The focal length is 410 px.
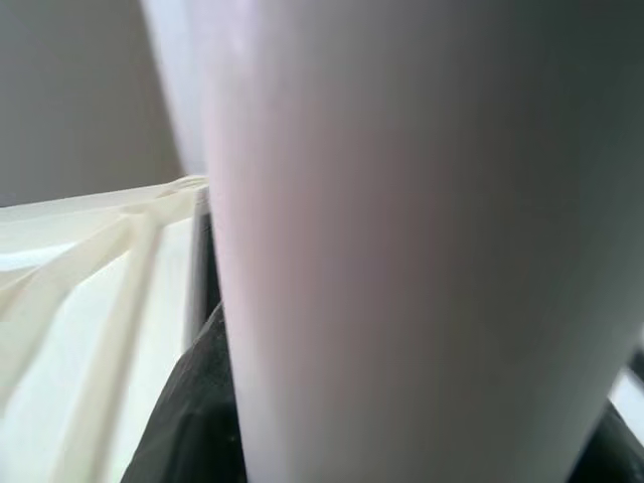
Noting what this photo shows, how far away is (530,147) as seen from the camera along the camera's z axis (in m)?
0.05

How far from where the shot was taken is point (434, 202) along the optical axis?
48 mm

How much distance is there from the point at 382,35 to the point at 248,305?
1.61 inches

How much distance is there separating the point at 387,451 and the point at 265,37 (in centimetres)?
5.9

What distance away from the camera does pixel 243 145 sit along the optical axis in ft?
0.17

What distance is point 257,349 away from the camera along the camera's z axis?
6.2cm

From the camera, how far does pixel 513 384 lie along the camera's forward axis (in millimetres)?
58

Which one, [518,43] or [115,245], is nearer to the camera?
[518,43]

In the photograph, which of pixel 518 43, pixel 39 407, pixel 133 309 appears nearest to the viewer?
pixel 518 43

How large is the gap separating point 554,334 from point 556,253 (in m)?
0.01

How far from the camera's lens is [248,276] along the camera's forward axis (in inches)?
2.38

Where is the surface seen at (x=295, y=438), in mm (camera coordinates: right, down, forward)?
(-4, 31, 64)

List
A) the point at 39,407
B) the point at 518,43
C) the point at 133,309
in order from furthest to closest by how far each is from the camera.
the point at 133,309
the point at 39,407
the point at 518,43

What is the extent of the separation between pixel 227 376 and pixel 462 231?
0.04m

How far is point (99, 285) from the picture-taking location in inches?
15.07

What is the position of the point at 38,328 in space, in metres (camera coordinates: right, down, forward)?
(-0.238, 0.077, 0.342)

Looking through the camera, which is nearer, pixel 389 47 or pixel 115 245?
pixel 389 47

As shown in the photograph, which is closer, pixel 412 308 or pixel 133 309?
pixel 412 308

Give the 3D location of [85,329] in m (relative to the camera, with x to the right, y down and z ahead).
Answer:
(-0.185, 0.073, 0.319)

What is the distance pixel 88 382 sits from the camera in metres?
0.26

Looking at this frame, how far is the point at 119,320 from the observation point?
32.1 cm
